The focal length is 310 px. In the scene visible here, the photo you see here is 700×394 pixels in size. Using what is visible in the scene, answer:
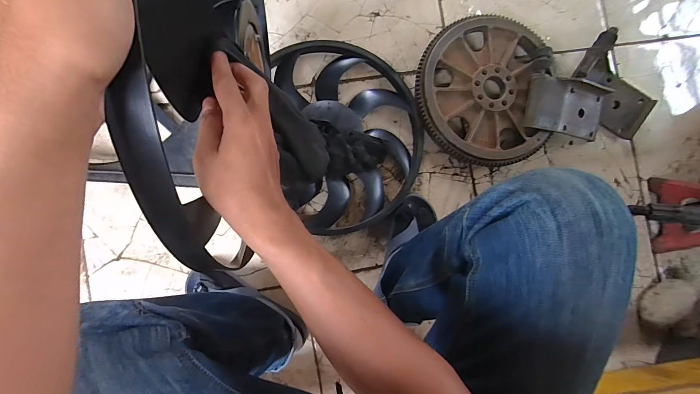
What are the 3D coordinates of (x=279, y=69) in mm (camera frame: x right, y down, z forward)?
(-145, -262, 643)

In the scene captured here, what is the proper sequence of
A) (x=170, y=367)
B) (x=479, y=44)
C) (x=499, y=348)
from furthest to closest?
(x=479, y=44)
(x=499, y=348)
(x=170, y=367)

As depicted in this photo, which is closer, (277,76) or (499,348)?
(499,348)

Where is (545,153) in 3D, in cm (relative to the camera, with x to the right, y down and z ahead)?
(43.7, -9.7, 70.5)

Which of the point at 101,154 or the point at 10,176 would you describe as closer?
the point at 10,176

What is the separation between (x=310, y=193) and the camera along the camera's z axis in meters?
0.651

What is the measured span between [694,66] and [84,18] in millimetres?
1124

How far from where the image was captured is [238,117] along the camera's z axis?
0.244m

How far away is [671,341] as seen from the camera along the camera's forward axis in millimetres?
714

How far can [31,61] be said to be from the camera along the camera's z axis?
13.5 cm

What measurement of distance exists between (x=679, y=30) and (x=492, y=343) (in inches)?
37.29

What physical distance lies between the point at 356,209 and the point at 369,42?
0.365m

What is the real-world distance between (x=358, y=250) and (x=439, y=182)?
228 millimetres

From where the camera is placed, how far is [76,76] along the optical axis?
0.478 ft

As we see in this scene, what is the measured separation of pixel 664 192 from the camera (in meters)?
0.694

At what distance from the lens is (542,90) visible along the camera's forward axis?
0.642 meters

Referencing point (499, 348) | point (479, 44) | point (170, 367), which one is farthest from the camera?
point (479, 44)

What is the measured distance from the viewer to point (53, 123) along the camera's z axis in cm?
14.2

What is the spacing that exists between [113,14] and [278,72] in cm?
52.4

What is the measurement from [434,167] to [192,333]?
21.51 inches

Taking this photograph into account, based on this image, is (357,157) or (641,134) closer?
(357,157)

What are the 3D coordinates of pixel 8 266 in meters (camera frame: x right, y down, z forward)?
(-0.151, 0.031, 0.137)

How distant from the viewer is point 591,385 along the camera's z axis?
0.842 ft
